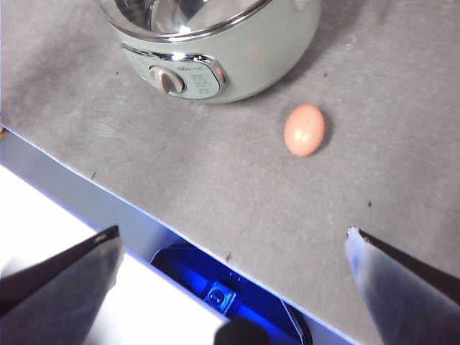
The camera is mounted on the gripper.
Operator: Determine the physical width of the egg. Round it.
Robot: 4 cm
Operator: If you measured straight from the egg located at (303, 130) to the pot located at (244, 50) with a ruler, what would you get? Round it.
Robot: 10 cm
Operator: How far does the camera sit from the pot? Round it.
Robot: 32 cm
Operator: The egg is how far from the camera? Round it.
Robot: 35 cm
